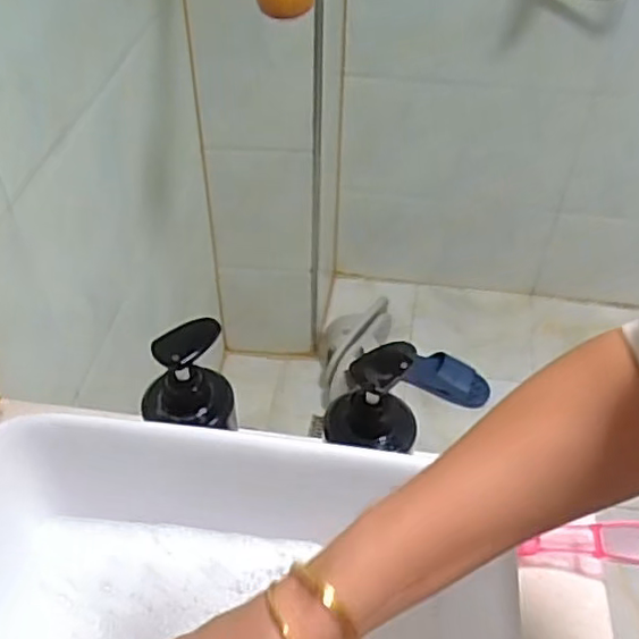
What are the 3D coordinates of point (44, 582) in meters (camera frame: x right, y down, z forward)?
(-0.192, 0.184, 0.495)

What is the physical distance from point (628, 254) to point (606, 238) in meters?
0.072

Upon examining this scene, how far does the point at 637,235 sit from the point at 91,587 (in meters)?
1.648

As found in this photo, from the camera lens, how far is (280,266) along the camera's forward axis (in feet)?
5.154

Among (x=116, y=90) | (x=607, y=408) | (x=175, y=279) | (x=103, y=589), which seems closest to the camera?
(x=607, y=408)

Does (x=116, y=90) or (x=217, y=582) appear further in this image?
(x=116, y=90)

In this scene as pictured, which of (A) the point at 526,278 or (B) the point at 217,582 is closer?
(B) the point at 217,582

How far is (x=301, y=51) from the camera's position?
1204 millimetres

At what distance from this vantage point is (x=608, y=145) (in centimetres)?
162.8

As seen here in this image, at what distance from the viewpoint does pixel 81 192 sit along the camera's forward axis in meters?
1.320

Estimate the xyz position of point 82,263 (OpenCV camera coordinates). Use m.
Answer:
(-0.475, -0.112, 1.417)

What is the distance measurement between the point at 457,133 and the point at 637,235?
0.543m

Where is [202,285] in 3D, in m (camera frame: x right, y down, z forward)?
(-0.259, -0.076, 1.565)

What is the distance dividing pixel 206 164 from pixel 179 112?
0.412ft

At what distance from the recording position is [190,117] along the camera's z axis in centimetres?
127.9

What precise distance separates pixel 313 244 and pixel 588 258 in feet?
2.577

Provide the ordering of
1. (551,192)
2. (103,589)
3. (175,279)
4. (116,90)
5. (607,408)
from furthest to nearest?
1. (551,192)
2. (175,279)
3. (116,90)
4. (103,589)
5. (607,408)

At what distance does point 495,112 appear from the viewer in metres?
1.590

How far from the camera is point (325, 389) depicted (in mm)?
1656

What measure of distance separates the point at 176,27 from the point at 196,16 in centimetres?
3.8

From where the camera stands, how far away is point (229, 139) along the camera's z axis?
4.357 feet

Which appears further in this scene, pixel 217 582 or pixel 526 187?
pixel 526 187

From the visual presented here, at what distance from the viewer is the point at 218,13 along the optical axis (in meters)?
1.102
